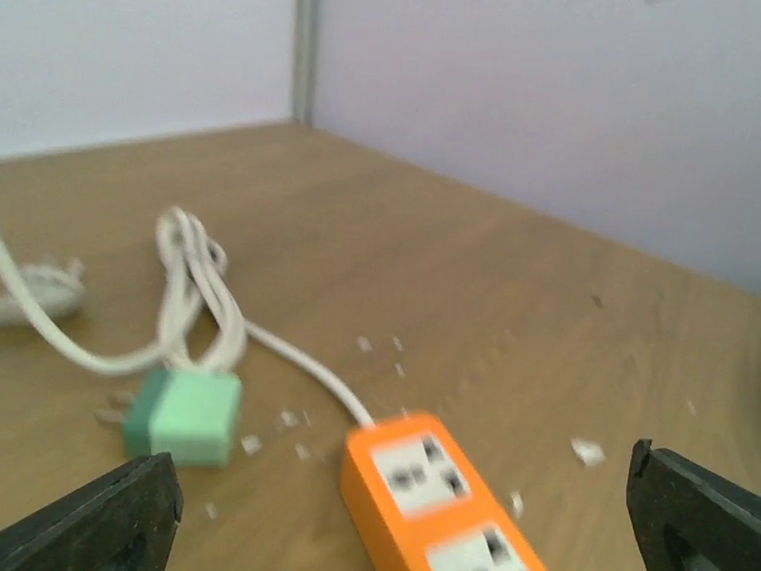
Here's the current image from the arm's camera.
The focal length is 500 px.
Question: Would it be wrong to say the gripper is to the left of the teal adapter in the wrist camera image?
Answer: Yes.

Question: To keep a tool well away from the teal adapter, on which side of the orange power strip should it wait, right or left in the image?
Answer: Right.

